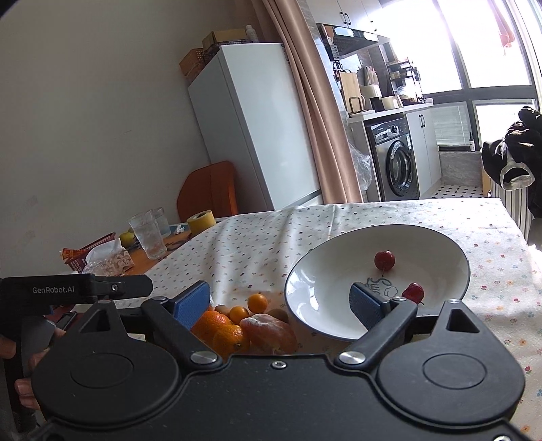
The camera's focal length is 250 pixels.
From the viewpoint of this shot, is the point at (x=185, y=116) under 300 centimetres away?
Yes.
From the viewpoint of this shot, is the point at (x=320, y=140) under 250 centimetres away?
Yes.
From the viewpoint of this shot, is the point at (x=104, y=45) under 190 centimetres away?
Yes.
